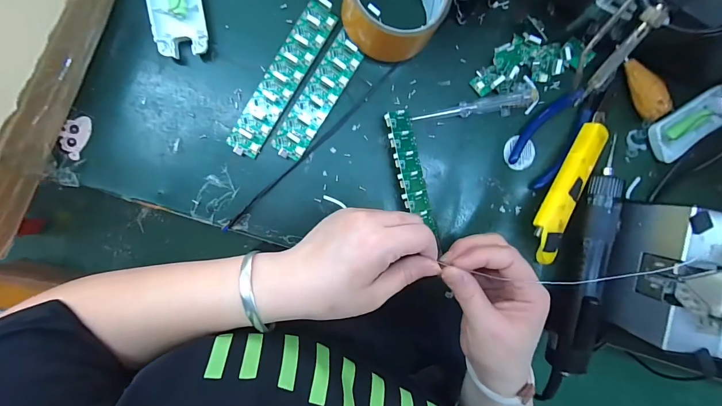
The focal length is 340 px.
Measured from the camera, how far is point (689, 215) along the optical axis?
277mm

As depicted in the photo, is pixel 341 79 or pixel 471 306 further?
pixel 341 79

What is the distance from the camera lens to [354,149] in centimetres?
33.1

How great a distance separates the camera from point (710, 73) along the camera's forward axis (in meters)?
0.334

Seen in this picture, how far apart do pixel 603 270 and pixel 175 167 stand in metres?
0.422

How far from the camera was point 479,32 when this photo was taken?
33.7 cm

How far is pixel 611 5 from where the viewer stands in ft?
0.941

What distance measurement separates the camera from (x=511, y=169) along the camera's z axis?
34.8cm

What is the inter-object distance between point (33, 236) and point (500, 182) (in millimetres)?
1183

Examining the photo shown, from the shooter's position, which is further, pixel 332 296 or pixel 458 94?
pixel 458 94

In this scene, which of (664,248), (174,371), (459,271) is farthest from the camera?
(664,248)

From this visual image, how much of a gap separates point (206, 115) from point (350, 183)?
0.150m

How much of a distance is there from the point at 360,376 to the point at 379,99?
0.818 ft

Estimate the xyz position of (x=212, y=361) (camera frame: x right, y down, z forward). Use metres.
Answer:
(-0.100, 0.107, 0.226)

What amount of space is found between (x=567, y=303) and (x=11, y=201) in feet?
1.688

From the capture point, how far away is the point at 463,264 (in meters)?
0.263

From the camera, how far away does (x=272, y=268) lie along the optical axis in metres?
0.252

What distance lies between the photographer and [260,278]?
25.1cm

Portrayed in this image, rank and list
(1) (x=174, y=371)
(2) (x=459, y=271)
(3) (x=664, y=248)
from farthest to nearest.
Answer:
(3) (x=664, y=248) > (2) (x=459, y=271) > (1) (x=174, y=371)

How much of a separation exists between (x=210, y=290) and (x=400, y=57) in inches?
11.19

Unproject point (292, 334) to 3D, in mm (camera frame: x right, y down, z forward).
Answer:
(-55, 106, 270)

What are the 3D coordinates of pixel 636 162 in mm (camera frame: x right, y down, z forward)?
(291, -43, 355)

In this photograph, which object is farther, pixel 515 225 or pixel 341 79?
pixel 515 225
